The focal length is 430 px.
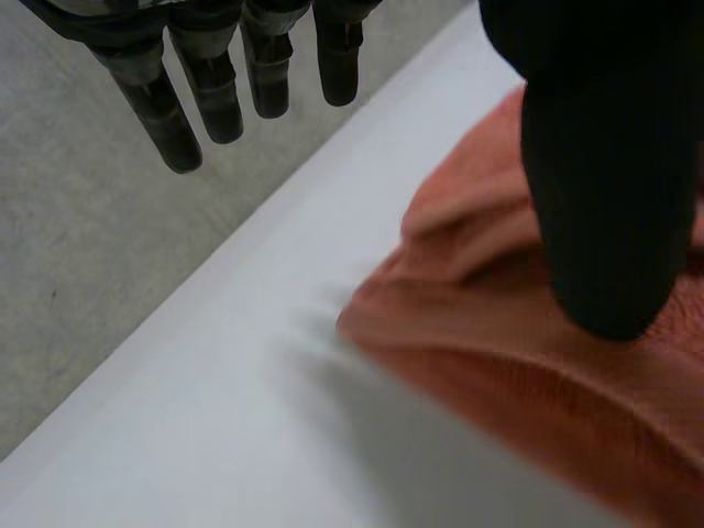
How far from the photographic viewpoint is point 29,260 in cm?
50.5

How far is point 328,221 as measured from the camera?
1.273 feet

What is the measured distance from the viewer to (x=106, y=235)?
0.546 metres

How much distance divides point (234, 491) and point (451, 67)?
0.514 metres

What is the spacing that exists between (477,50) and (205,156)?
0.381m

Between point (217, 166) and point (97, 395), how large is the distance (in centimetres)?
33.0

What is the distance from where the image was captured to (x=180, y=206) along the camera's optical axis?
0.591 meters

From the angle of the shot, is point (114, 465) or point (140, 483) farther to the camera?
point (114, 465)

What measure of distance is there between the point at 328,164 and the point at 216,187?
172 mm

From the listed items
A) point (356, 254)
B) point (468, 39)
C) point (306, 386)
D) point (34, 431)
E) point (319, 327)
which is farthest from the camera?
point (468, 39)

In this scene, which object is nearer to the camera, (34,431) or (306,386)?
(306,386)

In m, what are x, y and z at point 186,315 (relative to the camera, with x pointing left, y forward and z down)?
(0.178, 0.461, 0.051)

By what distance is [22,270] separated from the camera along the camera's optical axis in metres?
0.503

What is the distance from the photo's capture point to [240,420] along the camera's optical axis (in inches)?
9.34

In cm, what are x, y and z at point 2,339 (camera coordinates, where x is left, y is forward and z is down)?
(40.8, 49.8, 8.4)

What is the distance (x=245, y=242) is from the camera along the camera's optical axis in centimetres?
53.1

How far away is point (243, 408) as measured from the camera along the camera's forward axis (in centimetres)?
24.4

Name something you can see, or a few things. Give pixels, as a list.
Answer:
- towel (517, 375)
